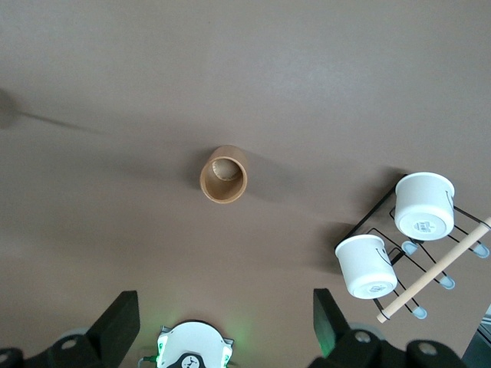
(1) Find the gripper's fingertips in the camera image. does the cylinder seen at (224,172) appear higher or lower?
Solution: Higher.
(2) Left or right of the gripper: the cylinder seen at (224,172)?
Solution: Left.
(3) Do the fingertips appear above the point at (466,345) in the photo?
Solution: Yes.
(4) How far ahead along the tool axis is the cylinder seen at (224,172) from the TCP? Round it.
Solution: 17 in.
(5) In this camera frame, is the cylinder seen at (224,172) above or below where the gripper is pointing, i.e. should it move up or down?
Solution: Up.
